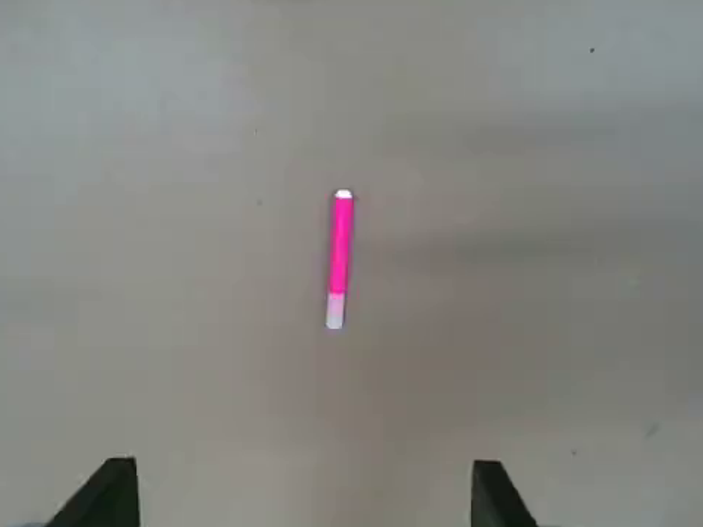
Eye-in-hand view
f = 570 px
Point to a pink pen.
(339,257)
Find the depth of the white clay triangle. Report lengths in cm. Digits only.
Not in frame.
